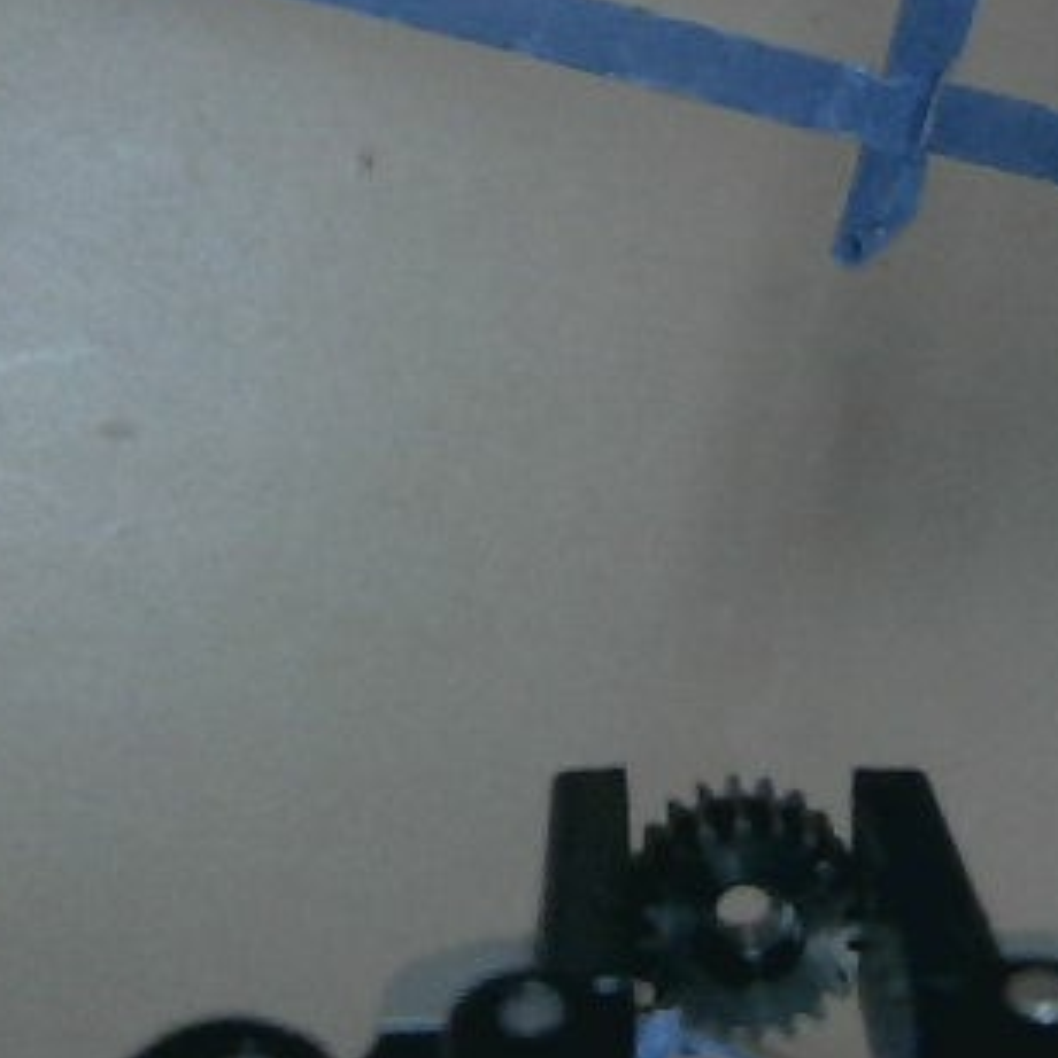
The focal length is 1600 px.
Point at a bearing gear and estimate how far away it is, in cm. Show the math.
Position in the image: (746, 870)
Endpoints: (736, 780), (755, 1034)
Size in pixels = √((755 - 736)² + (1034 - 780)²) = 255 px
Physical size ≈ 2.1 cm
Depth = focal length × physical size / size in pixels = 1600 × 2.1 / 255 = 13.2 cm
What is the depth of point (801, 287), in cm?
22.5
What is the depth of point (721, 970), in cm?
13.4
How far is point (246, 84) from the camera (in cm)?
21.8
